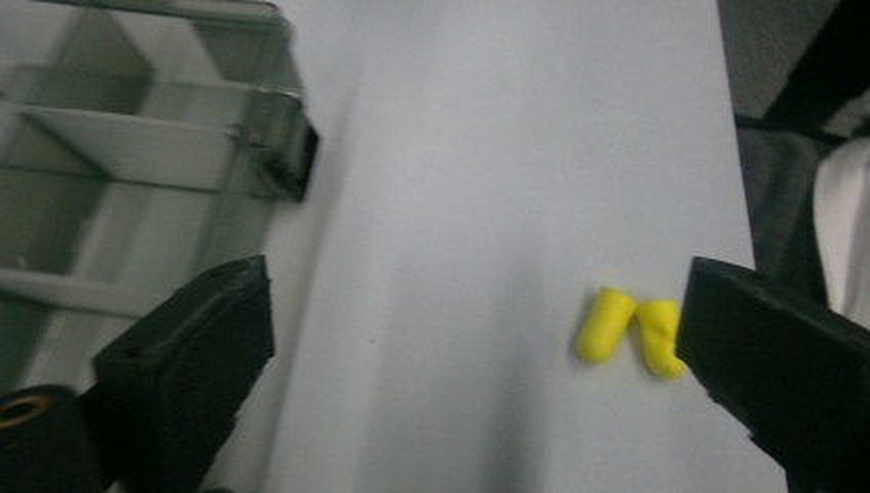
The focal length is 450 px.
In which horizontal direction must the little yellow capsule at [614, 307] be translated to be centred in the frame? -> Left
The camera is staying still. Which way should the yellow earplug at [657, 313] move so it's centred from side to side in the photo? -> Left
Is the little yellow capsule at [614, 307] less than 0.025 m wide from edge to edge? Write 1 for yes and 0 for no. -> 1
